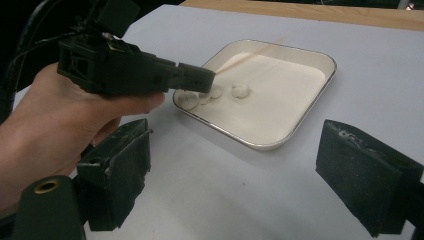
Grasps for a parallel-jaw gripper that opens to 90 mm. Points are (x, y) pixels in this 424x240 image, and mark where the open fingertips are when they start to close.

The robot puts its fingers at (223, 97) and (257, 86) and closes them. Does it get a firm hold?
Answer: No

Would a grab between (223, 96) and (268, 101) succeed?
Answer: No

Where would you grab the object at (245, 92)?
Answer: [[224, 90], [258, 93]]

